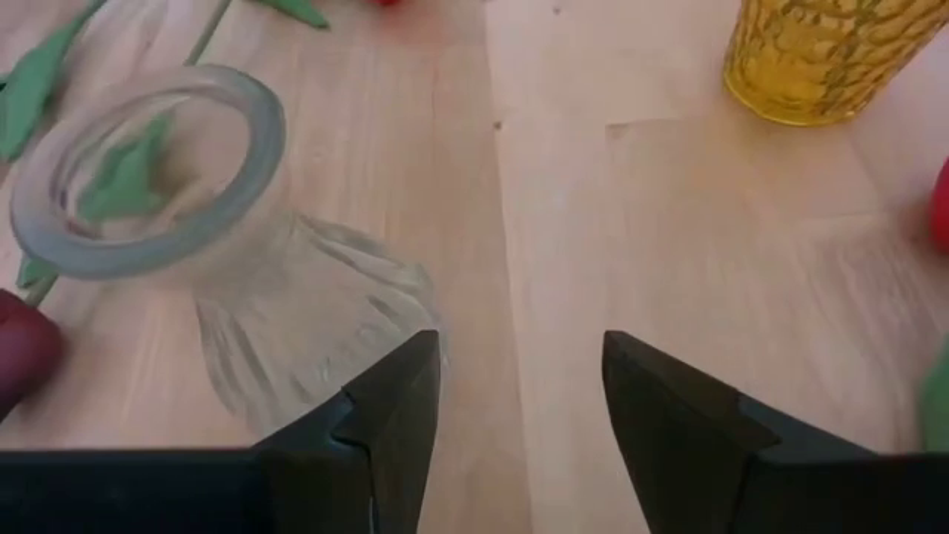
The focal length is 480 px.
**The arm must reach the yellow vase @ (819, 51), starting from the red tulip @ (31, 335); which direction across the image is that, left or right?**
Right.

**If the red tulip @ (31, 335) swapped spots with whatever lies at the centre of the frame, would the red tulip @ (31, 335) head left or right?**
Right.

**If air were blown at the yellow vase @ (819, 51) from the outside inward toward the photo's middle, which way would the yellow vase @ (819, 51) be pushed, right or left?**
Left.

